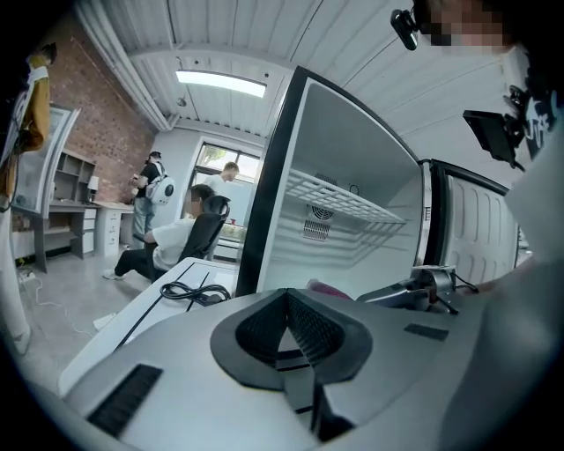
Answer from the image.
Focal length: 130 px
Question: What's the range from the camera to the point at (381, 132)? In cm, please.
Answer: 20.9 cm.

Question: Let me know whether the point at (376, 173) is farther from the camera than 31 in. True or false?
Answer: False.

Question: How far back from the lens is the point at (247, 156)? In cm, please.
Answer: 310.7 cm.

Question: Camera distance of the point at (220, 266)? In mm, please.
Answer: 517 mm.

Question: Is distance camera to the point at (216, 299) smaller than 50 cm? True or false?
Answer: True.

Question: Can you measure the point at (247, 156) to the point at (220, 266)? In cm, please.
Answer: 329.3 cm.

